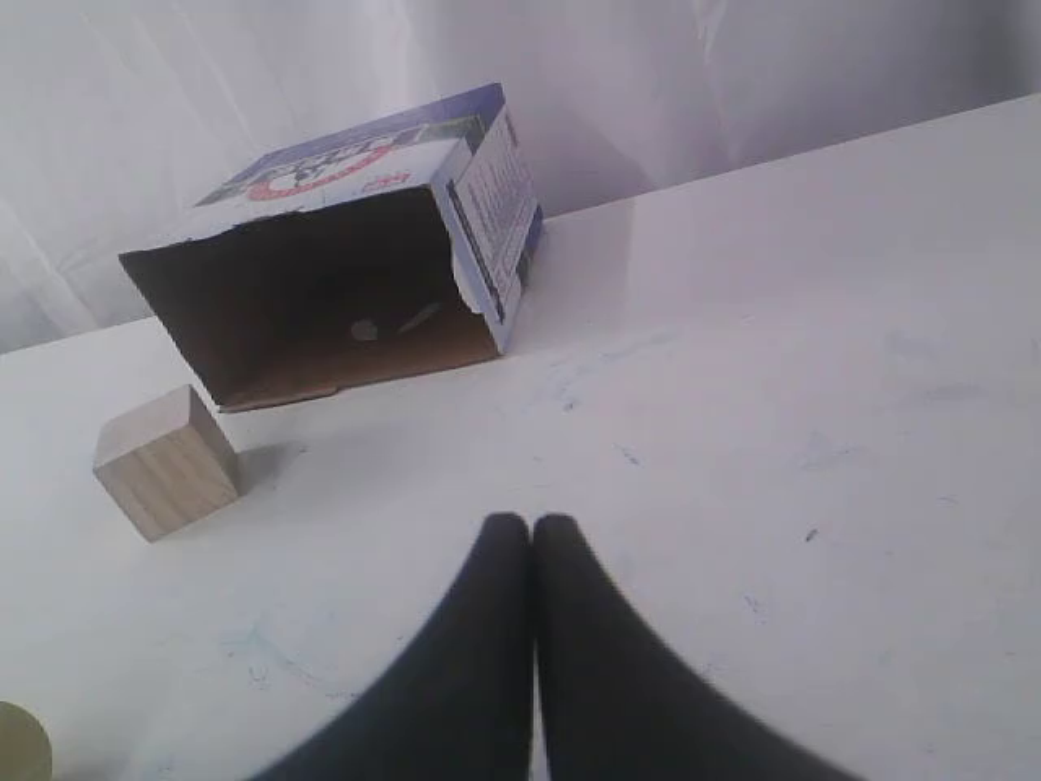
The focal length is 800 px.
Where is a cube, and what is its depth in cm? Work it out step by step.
Location: (168, 462)
Edges: (136, 407), (194, 522)
Size in pixels = sqrt((194 - 136)**2 + (522 - 407)**2) = 129 px
True size ~ 8.5 cm
Distance from the camera = focal length * true size / size in pixels = 800 * 8.5 / 129 = 52.7 cm
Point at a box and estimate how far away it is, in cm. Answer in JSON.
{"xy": [334, 270], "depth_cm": 74.6}
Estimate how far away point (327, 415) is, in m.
0.568
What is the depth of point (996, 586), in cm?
29.7
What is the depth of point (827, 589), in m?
0.319
